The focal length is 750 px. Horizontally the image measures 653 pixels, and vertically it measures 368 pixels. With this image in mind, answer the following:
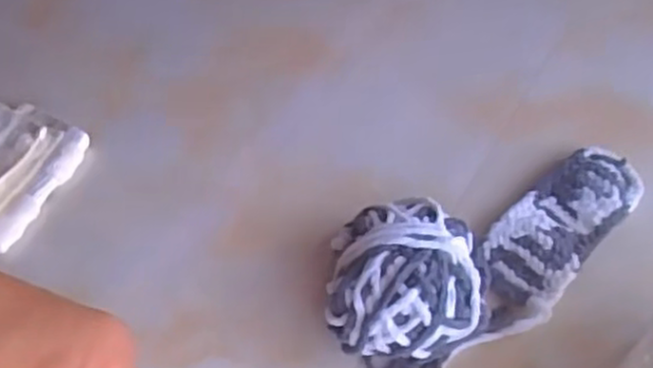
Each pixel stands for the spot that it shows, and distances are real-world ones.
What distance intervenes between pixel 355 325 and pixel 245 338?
110 mm

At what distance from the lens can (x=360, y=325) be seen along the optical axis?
2.071 ft

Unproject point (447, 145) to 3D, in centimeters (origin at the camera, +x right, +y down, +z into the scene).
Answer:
(12.7, -4.1, 79.7)

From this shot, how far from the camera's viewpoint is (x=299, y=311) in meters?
0.692

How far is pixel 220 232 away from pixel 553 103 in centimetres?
37.8

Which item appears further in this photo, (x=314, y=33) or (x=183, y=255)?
(x=314, y=33)

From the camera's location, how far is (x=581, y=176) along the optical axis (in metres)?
0.755

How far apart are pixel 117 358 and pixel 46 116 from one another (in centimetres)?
62.4

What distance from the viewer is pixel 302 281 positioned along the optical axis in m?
0.713

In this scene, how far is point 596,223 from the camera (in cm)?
73.3

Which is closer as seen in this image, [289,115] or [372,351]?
[372,351]

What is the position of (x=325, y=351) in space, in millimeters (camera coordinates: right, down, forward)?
(-1, 149, 669)

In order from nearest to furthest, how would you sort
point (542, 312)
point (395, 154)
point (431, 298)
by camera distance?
point (431, 298) < point (542, 312) < point (395, 154)

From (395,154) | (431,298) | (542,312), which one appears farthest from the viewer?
(395,154)

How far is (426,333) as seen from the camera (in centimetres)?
62.3

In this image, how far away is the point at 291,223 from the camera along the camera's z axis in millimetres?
755

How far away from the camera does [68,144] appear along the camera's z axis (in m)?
0.756

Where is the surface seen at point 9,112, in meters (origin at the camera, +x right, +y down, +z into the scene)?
(-0.326, -0.073, 0.768)

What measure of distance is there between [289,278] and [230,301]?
0.197 feet

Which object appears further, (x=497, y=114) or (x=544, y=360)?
(x=497, y=114)

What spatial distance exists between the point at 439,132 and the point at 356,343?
10.68 inches

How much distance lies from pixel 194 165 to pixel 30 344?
62.0 centimetres

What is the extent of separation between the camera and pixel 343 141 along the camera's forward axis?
2.651 feet
